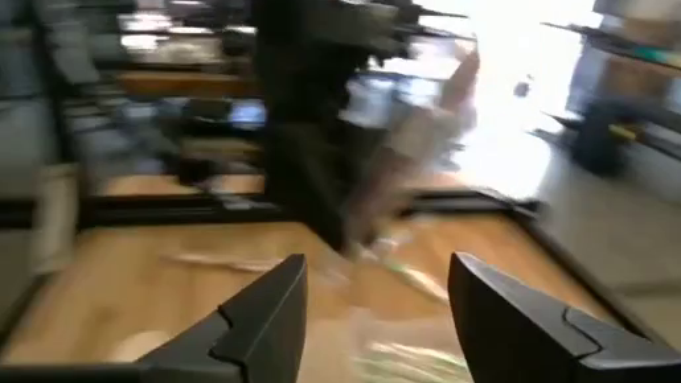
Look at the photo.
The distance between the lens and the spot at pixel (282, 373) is 3.1 inches.
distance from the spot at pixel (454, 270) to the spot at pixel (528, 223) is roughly 28.3 inches
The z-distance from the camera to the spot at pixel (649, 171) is 122.5 inches.
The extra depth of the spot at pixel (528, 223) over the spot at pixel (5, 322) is 10.5 inches.
